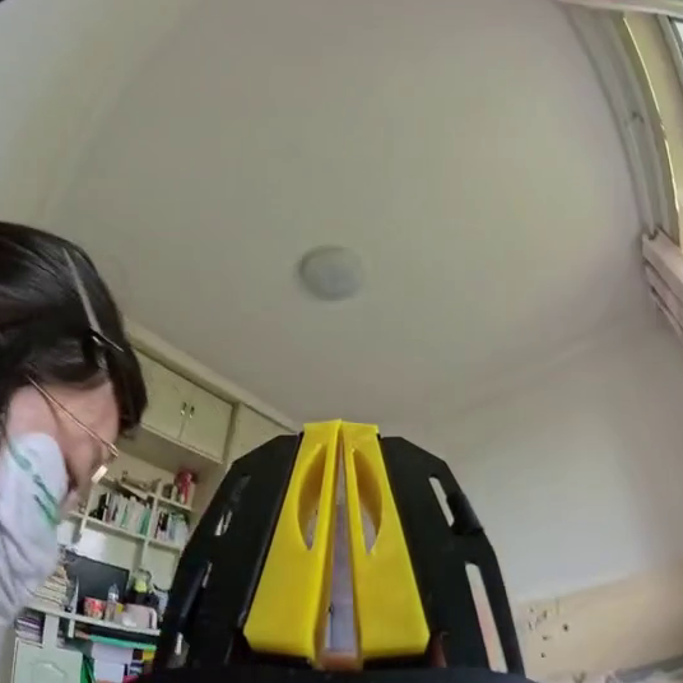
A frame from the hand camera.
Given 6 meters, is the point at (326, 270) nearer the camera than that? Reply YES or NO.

YES

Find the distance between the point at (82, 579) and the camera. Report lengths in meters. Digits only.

1.670

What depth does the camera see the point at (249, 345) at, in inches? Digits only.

117.1

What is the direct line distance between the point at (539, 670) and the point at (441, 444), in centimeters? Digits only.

206.0

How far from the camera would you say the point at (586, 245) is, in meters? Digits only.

2.252

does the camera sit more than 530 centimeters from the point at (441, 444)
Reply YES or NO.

NO

